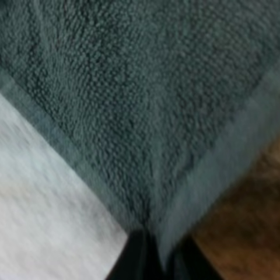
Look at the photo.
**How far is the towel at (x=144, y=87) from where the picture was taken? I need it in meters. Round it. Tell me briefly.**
The towel at (x=144, y=87) sits 0.12 m from the camera.

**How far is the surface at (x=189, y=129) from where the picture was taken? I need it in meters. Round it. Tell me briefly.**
The surface at (x=189, y=129) sits 0.12 m from the camera.

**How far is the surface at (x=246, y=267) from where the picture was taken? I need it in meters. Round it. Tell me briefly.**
The surface at (x=246, y=267) sits 0.12 m from the camera.

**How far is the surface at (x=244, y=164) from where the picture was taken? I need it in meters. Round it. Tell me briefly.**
The surface at (x=244, y=164) sits 0.11 m from the camera.

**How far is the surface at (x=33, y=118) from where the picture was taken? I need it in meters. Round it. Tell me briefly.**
The surface at (x=33, y=118) sits 0.14 m from the camera.

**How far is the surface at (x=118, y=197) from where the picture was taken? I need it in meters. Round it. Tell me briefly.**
The surface at (x=118, y=197) sits 0.13 m from the camera.

